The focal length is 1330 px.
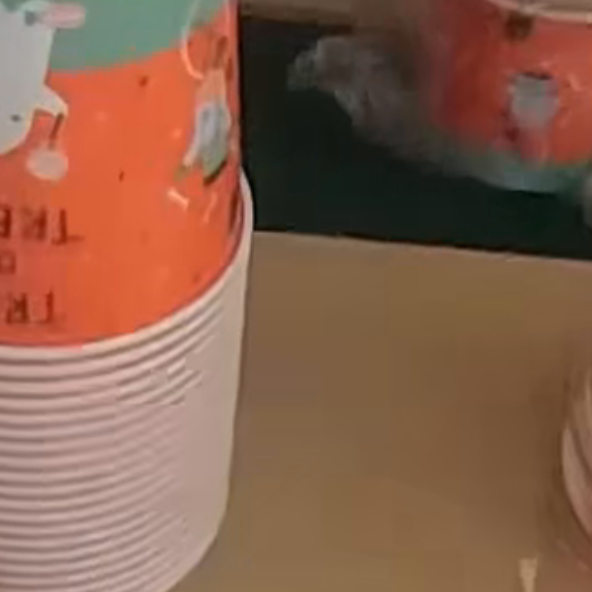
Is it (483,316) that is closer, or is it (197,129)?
(197,129)

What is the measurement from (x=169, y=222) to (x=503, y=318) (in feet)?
0.962

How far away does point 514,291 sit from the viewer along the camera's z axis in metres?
0.689

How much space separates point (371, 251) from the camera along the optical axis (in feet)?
2.190

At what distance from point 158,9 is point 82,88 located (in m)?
0.033

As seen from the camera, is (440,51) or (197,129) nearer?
(197,129)

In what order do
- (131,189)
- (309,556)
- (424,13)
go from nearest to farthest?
(131,189) < (309,556) < (424,13)

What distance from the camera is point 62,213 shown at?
1.360 ft

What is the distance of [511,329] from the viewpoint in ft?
2.266

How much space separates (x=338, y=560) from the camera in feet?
2.217

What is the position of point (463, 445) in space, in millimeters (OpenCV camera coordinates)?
(87, 77, 694)

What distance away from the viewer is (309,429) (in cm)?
66.7

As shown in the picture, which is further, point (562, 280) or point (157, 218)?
point (562, 280)

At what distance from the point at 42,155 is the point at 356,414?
312 millimetres

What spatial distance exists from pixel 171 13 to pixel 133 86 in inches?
0.98

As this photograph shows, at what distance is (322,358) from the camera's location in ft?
2.183

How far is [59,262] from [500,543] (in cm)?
35.7

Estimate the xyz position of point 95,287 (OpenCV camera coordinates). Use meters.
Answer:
(-0.066, -0.003, 0.437)

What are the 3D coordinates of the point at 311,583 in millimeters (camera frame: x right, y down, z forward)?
(8, 144, 672)

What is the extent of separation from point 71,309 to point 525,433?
331 millimetres

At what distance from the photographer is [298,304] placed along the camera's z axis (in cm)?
65.6

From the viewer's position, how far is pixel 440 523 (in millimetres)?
694

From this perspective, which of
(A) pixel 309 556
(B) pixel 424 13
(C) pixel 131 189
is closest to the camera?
(C) pixel 131 189
